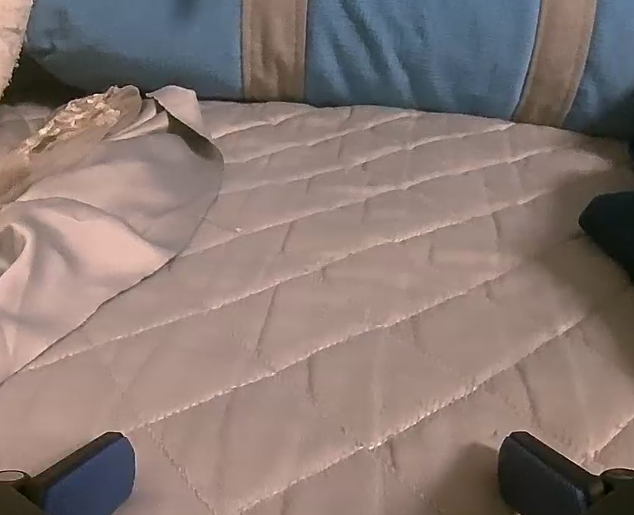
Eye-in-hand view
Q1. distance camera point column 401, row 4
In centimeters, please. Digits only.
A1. 34.5

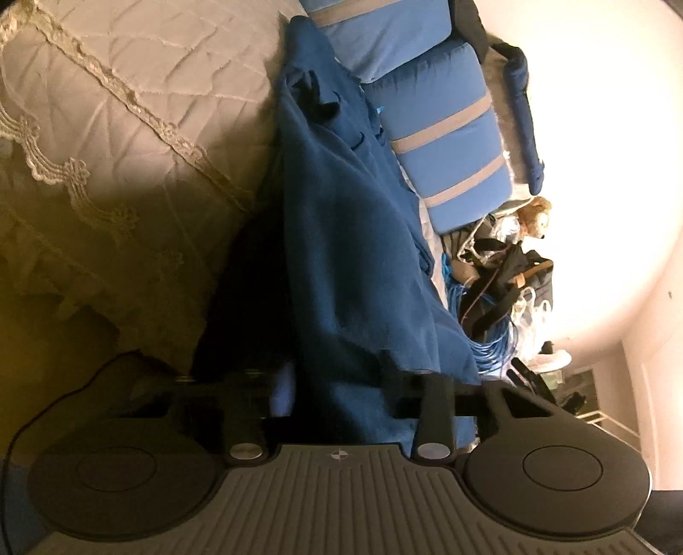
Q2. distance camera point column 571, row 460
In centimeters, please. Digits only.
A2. 4.8

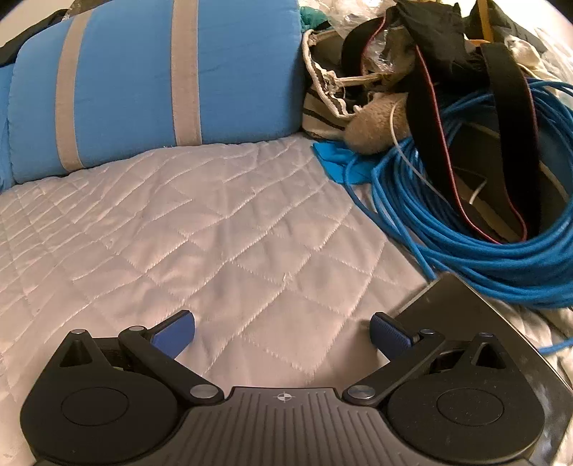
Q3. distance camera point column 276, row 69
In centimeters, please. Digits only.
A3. 33.6

